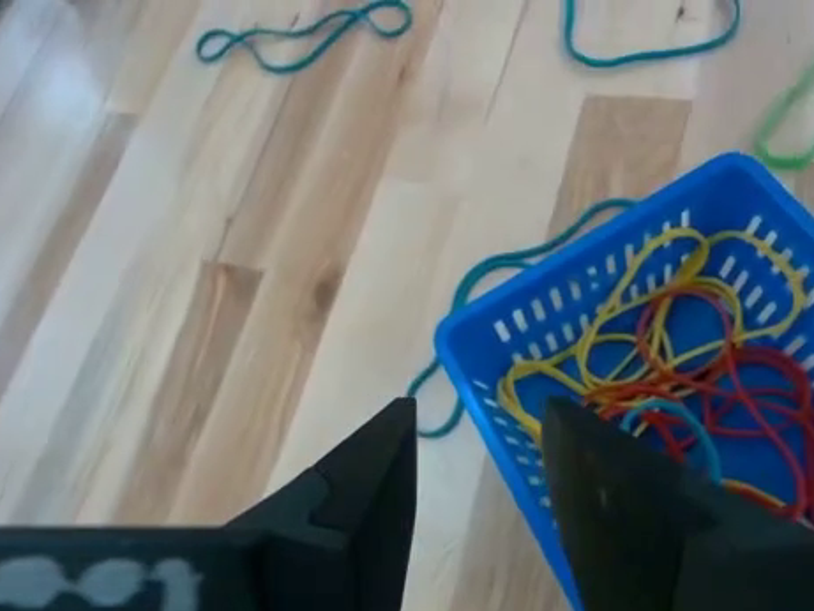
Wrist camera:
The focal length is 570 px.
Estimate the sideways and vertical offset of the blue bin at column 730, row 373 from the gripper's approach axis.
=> 0.094 metres to the right and 0.029 metres down
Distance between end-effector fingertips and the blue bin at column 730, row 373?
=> 0.131 metres
